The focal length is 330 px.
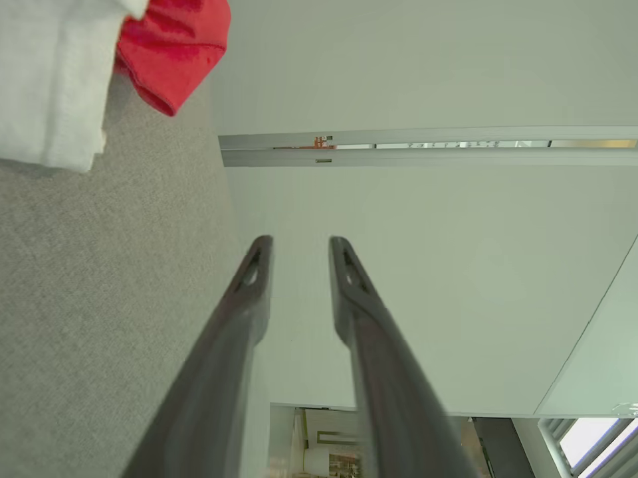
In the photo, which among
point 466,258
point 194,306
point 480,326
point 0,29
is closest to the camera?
point 0,29

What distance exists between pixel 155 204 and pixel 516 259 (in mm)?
865

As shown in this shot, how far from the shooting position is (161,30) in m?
0.151

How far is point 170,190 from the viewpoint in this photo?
0.823ft

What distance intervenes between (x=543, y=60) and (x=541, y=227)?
0.367m

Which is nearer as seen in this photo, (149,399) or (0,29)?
(0,29)

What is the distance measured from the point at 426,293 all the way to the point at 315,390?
56.4cm

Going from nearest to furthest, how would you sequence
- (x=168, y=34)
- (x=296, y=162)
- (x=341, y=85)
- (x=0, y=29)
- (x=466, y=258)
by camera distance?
(x=0, y=29) < (x=168, y=34) < (x=341, y=85) < (x=296, y=162) < (x=466, y=258)

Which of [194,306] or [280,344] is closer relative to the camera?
[194,306]

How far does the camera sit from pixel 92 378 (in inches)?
6.81

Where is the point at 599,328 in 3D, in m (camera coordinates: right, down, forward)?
(0.771, 0.247, 0.938)

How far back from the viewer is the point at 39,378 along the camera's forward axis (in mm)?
140

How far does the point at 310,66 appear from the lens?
617 millimetres

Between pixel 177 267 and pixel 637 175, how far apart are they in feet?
2.992

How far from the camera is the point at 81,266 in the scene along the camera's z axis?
6.39 inches

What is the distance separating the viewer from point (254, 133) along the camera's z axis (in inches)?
27.19

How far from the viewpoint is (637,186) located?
714 millimetres

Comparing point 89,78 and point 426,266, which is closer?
point 89,78

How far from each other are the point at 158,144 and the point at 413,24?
55.0cm

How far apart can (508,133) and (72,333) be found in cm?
77.5

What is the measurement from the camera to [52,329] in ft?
0.480

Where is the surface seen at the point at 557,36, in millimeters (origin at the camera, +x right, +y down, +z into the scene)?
(425, -362, 583)

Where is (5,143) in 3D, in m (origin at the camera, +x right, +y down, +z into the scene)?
(-0.112, -0.034, 0.102)
